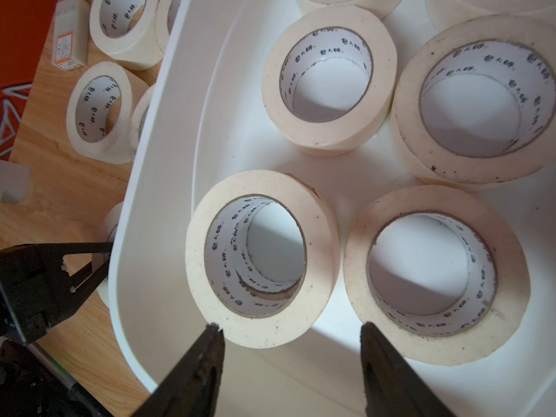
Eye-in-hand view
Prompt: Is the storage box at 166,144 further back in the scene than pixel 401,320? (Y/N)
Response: Y

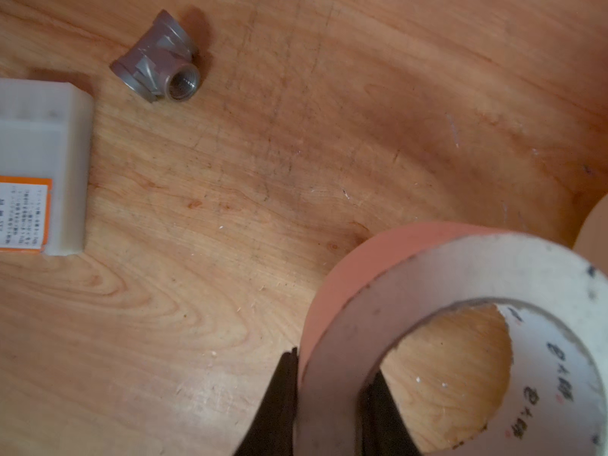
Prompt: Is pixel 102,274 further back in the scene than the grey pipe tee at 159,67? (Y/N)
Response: Y

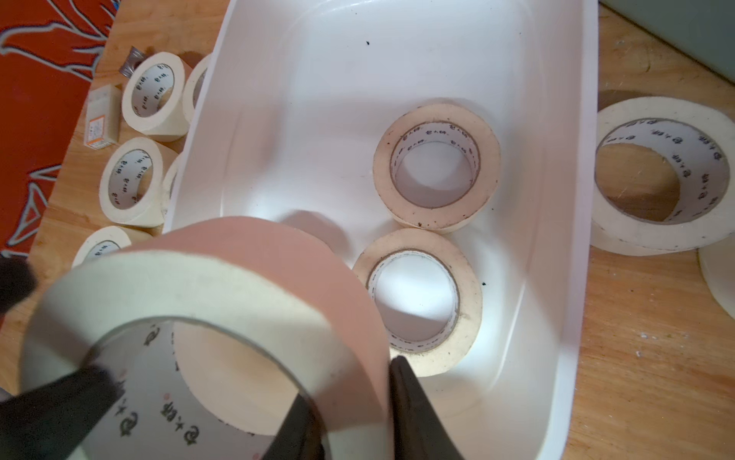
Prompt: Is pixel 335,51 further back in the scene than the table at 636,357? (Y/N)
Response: Y

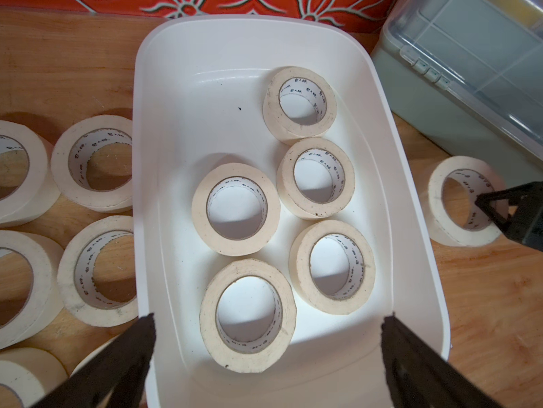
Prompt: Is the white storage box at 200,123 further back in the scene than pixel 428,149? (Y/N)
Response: N

